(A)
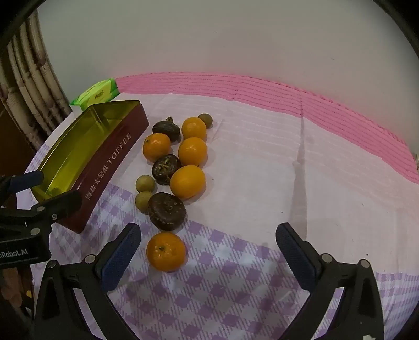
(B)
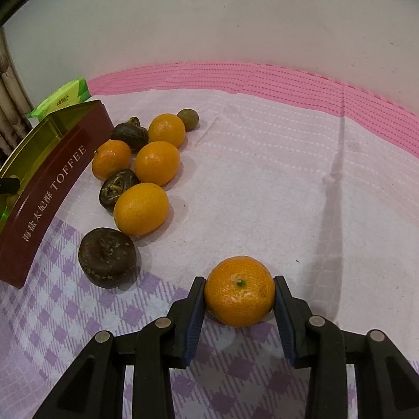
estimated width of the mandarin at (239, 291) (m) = 0.038
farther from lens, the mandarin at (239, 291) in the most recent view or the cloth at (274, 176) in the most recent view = cloth
